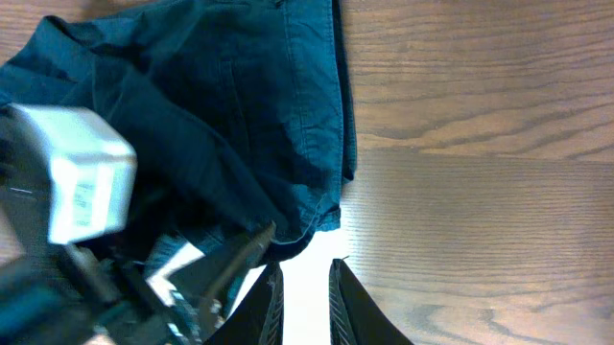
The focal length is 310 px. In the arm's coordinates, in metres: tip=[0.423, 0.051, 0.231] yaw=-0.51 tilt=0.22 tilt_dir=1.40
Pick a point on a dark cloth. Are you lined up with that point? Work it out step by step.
Dark cloth: at (209, 76)
Spot straight below the gripper: (321, 156)
Gap right in the picture ~ -0.114 m
Gap up in the picture ~ 0.079 m
Picture right, in the arm's axes = (cos(yaw), sin(yaw)) = (cos(-0.51), sin(-0.51)) = (0.873, -0.488)
Picture up, in the arm's axes = (-sin(yaw), cos(yaw)) = (0.488, 0.873)
Move = gap right * picture right + gap up * picture up = -0.114 * (0.873, -0.488) + 0.079 * (0.488, 0.873) = (-0.061, 0.125) m
Target = tip + move = (0.423, 0.051) + (-0.061, 0.125) = (0.362, 0.176) m
Distance to move = sqrt((-0.061)**2 + 0.125**2) = 0.139 m
Lined up (within 0.02 m)? 0.139 >= 0.02, so no
